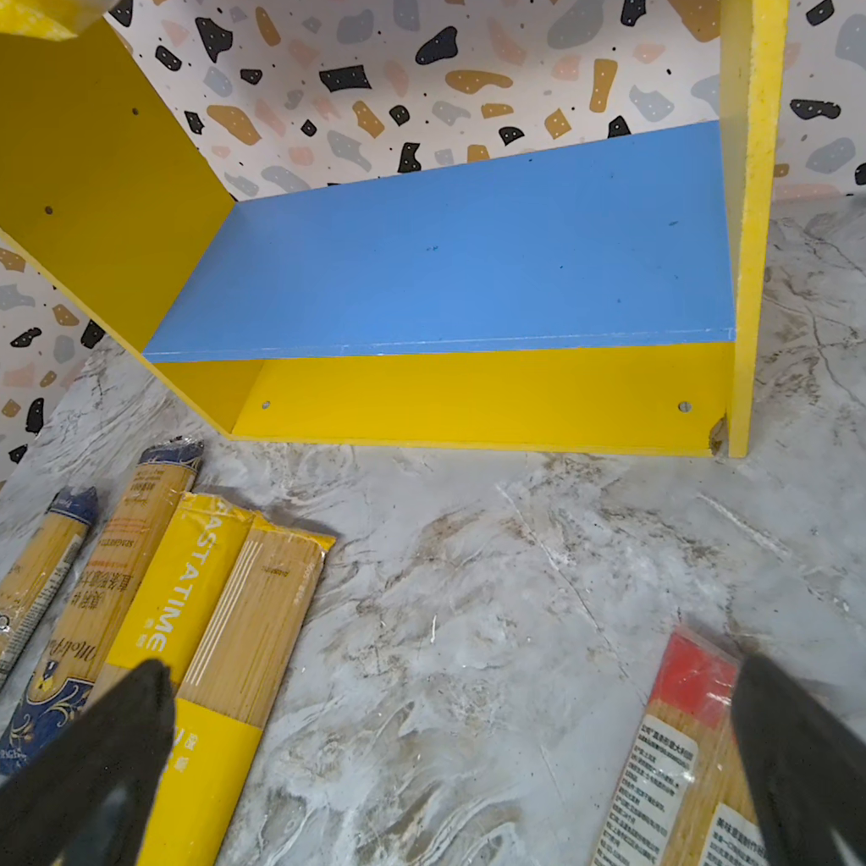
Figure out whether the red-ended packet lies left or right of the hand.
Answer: Right
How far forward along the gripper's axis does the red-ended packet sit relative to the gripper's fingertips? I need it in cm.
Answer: 10.1 cm
